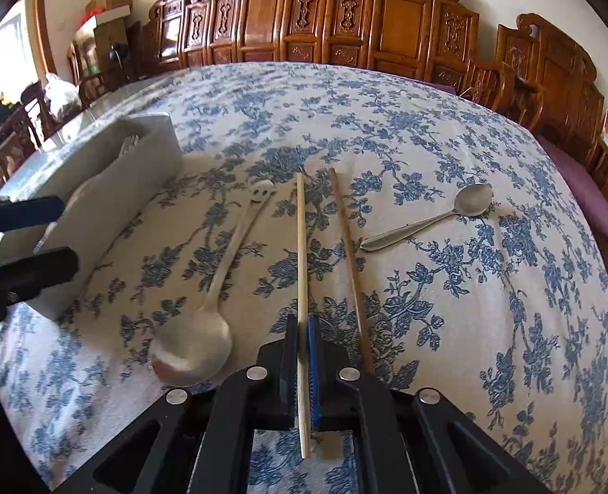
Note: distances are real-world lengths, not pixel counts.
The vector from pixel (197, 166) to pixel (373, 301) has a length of 20.1 cm.
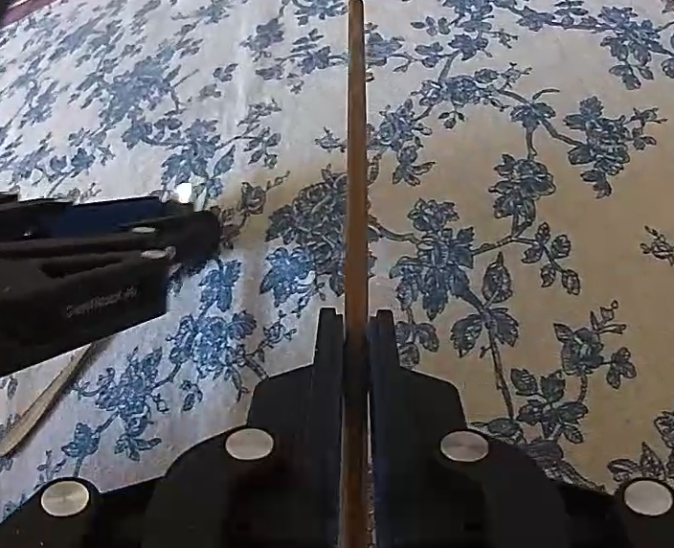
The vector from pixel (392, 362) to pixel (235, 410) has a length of 10.5 cm.
